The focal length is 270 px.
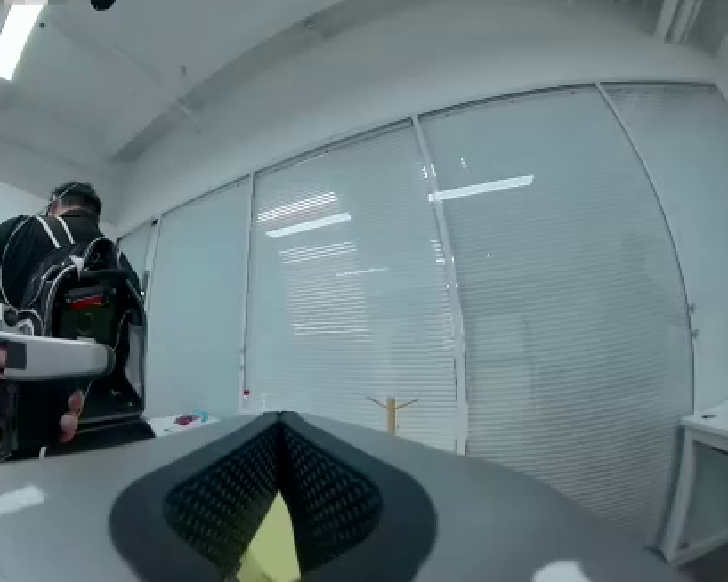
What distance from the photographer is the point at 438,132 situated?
131.0cm

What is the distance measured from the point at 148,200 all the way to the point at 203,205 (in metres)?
0.973

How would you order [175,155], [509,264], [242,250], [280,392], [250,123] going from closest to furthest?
[509,264] → [280,392] → [242,250] → [250,123] → [175,155]

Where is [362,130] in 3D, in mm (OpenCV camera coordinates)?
(24, -903, 1402)

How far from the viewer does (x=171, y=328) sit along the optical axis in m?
1.568

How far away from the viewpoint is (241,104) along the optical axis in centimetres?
182.4

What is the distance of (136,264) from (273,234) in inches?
61.91

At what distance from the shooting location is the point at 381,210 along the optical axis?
4.331 feet

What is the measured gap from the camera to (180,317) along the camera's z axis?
5.106ft

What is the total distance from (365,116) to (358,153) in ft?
0.891

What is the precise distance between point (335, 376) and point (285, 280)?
56.7cm

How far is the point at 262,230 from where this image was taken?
58.95 inches

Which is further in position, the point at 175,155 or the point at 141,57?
the point at 175,155

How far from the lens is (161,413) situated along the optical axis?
145.0 cm

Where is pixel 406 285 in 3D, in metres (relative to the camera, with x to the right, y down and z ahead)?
(0.191, -0.023, 1.224)

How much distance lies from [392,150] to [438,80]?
549 millimetres

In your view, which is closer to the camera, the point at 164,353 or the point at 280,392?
the point at 280,392

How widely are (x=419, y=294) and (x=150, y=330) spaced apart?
193.7 centimetres

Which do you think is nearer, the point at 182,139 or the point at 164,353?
the point at 164,353

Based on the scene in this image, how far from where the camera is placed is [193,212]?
1736mm

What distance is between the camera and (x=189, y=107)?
1.966 meters

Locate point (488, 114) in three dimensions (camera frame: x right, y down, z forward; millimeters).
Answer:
(688, -887, 1244)

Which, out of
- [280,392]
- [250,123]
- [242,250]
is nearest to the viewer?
[280,392]
